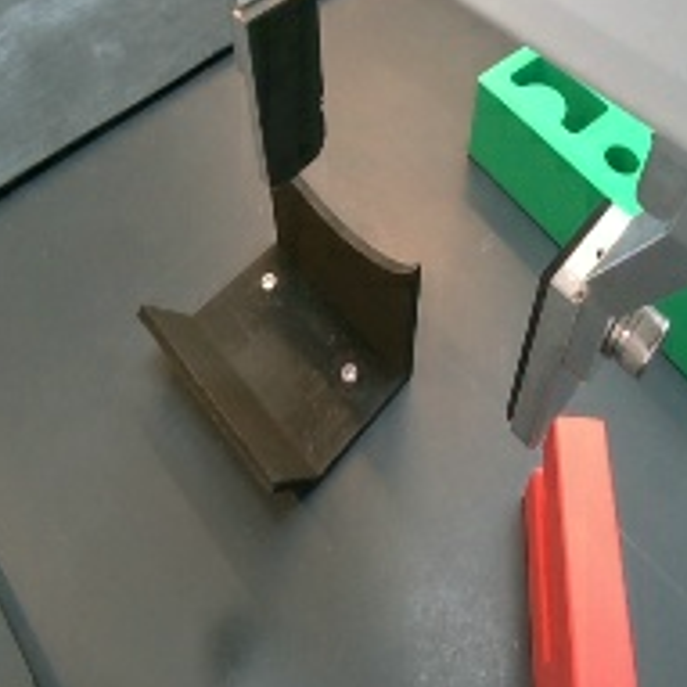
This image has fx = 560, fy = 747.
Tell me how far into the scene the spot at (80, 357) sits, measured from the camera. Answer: About 0.359m.
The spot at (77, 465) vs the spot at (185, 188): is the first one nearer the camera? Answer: yes
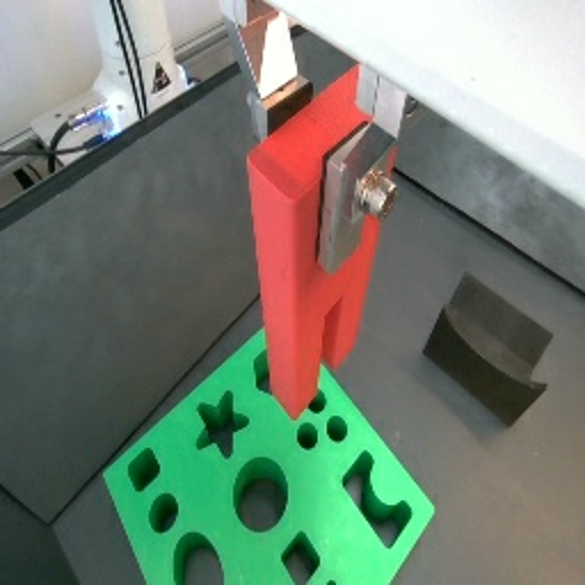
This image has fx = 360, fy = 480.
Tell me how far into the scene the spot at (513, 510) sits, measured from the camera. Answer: About 0.385m.
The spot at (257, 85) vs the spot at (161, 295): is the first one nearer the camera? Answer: yes
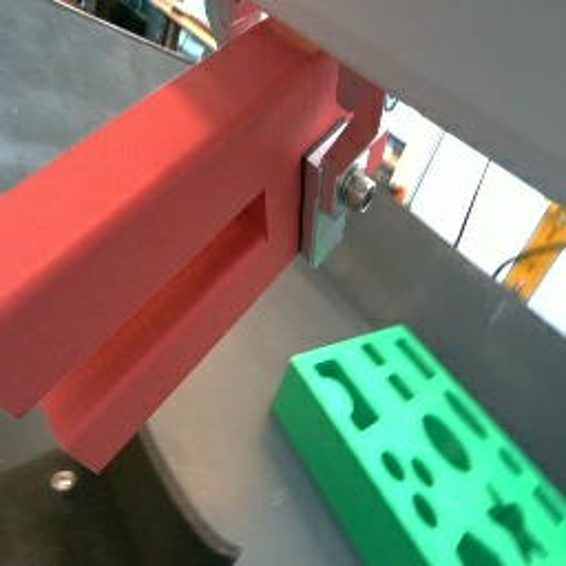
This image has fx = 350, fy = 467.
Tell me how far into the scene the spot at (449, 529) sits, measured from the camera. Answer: About 0.258m.
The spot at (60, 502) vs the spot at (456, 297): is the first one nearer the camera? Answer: yes
